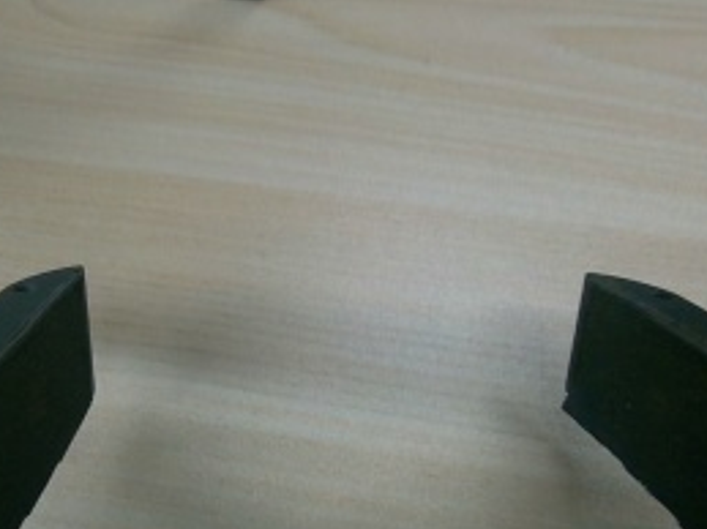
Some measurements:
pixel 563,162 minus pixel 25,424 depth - 0.114 m.
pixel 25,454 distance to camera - 0.069 m.
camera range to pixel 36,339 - 0.072 m.
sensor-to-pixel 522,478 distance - 0.131 m.
